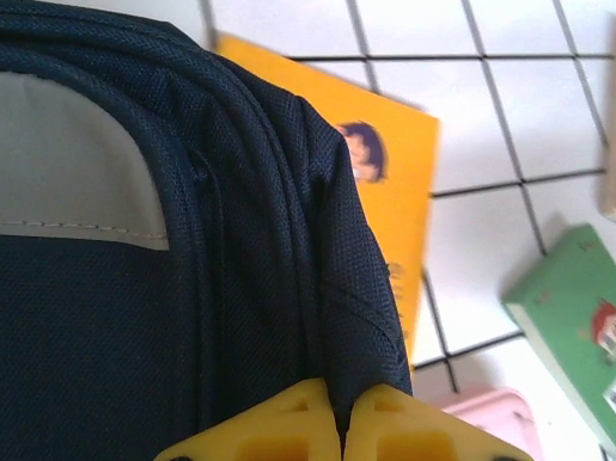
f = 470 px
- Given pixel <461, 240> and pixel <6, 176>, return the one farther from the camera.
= pixel <461, 240>
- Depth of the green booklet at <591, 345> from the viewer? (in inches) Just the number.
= 11.7
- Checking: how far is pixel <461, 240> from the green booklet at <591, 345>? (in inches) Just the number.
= 4.3
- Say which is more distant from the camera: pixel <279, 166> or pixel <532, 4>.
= pixel <532, 4>
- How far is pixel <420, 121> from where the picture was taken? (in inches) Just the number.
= 11.7
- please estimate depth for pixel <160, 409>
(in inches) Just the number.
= 5.5
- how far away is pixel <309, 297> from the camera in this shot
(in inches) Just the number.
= 4.1
